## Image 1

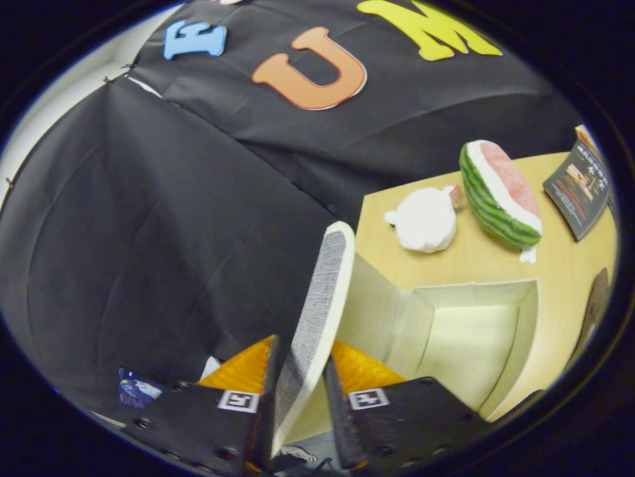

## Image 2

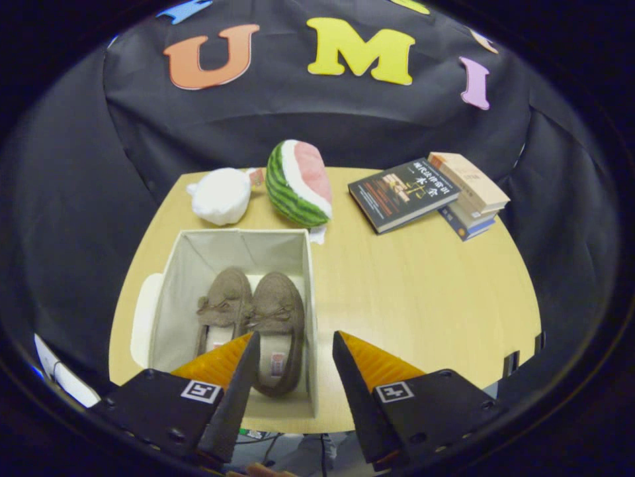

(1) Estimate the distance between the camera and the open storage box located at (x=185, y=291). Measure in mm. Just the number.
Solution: 261
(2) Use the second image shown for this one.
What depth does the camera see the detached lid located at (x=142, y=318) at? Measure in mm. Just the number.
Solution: 274
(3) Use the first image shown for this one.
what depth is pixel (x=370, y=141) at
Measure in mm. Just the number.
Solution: 627
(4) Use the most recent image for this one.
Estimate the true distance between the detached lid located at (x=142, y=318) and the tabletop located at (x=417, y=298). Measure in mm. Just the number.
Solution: 549
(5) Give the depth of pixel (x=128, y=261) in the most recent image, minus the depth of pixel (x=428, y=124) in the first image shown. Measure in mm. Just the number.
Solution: 201
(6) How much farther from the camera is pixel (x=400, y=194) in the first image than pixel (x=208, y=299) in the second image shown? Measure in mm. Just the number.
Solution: 346
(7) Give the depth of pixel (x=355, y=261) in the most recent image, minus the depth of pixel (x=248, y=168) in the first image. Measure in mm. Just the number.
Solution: -330
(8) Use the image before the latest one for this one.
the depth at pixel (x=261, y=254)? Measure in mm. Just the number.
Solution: 847
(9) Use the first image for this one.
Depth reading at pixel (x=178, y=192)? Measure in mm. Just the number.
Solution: 617
